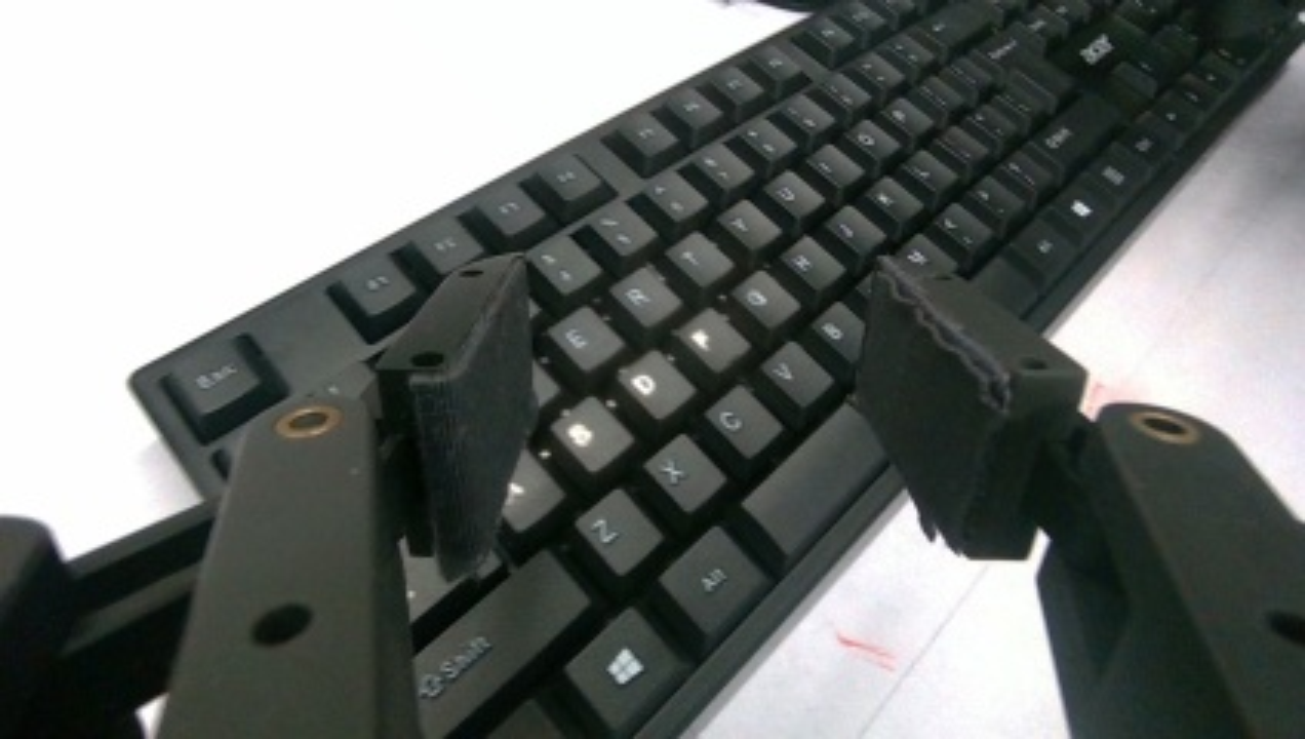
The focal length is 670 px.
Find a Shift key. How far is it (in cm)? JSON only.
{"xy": [478, 669], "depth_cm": 11.8}
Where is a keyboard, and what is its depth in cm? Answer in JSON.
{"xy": [961, 137], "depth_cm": 20.8}
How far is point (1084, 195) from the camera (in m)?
0.204
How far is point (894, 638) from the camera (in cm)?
14.9
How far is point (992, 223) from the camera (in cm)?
19.5
